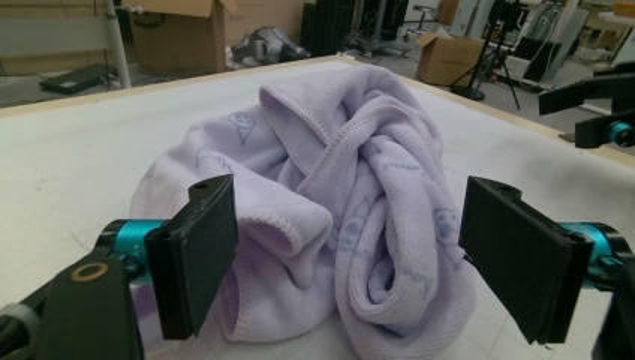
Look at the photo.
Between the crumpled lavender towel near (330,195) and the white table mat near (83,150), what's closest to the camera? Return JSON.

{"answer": "crumpled lavender towel"}

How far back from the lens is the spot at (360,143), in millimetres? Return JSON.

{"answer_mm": 169}

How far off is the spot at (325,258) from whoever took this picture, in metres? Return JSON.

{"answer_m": 0.173}

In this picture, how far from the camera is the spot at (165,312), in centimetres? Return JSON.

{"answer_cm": 6.8}

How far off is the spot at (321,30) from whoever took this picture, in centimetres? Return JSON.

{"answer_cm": 270.6}

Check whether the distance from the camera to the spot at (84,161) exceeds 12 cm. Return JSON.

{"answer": true}

